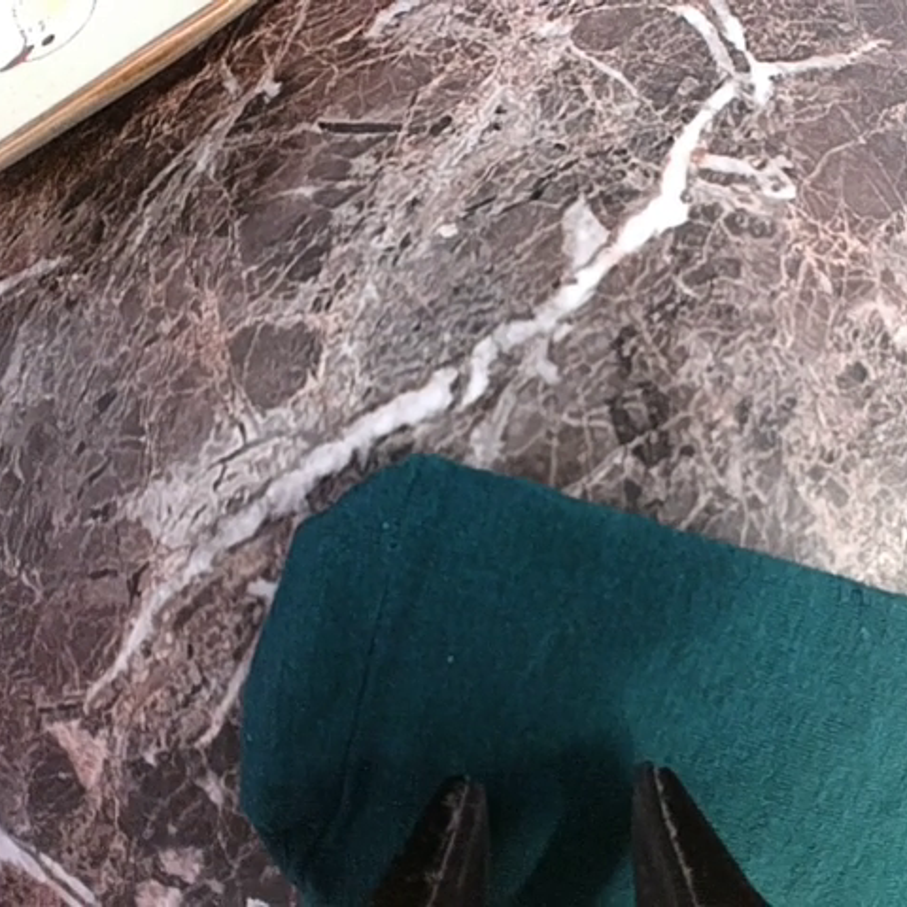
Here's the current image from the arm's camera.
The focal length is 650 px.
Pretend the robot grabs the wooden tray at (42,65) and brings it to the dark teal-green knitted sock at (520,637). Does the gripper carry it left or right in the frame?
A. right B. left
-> A
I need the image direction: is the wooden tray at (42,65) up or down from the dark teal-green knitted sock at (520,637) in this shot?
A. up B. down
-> A
